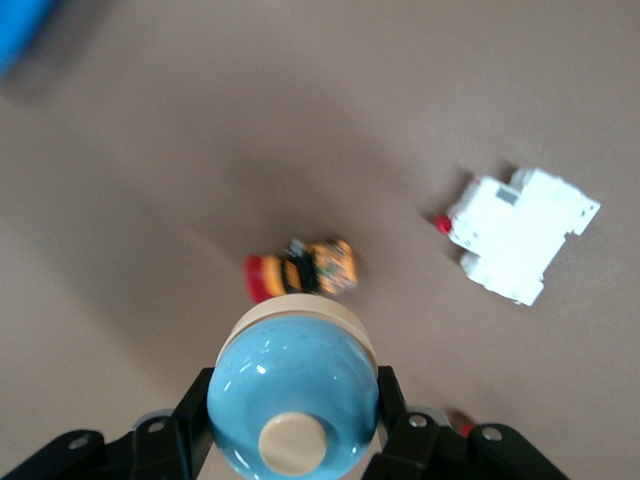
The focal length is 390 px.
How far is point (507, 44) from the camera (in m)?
0.244
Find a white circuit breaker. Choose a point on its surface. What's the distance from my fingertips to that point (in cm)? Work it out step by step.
Where the fingertips would meet: pixel (296, 382), depth ≈ 16.4 cm
White circuit breaker: pixel (512, 227), depth ≈ 23.4 cm
Ahead = object depth − fingertip depth = 23.4 − 16.4 = 7.0 cm
Right of the fingertips ≈ 12.6 cm
Down from the fingertips ≈ -6.8 cm
Straight-line distance = √(ahead² + right² + down²) = √(7.0² + 12.6² + (-6.8)²) = 15.9 cm
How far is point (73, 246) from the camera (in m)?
0.338
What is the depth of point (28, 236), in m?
0.345
